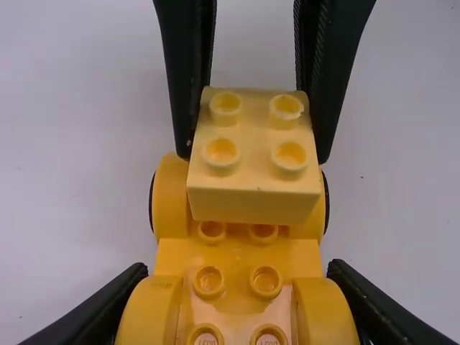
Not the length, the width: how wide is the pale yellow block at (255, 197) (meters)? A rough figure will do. About 0.03 m
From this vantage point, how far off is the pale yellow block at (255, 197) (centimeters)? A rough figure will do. About 7 cm
